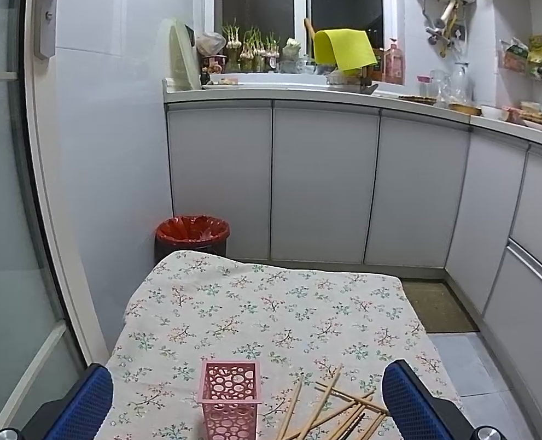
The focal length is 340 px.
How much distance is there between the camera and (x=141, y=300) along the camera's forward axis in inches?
25.50

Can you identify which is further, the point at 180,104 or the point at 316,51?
the point at 316,51

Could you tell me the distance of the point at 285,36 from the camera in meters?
1.67

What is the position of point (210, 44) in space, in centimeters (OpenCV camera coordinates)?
(-29.3, -92.6, 156.8)

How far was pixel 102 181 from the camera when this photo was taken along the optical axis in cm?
76.2

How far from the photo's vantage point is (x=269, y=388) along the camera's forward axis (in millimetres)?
490

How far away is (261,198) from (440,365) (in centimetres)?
92.5

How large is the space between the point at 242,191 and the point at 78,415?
4.062 ft

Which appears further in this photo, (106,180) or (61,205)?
(106,180)

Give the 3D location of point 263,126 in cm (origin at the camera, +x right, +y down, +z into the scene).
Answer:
(-2.5, -34.6, 121.2)

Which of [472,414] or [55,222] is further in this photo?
[472,414]

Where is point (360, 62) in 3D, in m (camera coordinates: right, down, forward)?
(0.397, -0.708, 1.347)

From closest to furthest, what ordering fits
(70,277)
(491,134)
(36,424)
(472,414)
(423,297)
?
(36,424), (70,277), (472,414), (491,134), (423,297)

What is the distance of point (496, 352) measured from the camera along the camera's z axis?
917mm

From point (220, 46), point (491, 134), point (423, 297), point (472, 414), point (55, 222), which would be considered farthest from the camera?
point (220, 46)

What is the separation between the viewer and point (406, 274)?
1.41 metres

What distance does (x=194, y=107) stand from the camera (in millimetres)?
1191

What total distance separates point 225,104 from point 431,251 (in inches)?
41.07

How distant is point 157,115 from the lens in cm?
111.2

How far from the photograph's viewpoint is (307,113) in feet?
3.91

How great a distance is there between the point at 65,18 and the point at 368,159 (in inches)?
42.68

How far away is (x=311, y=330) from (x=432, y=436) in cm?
58.2

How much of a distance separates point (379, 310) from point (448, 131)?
88.1 centimetres
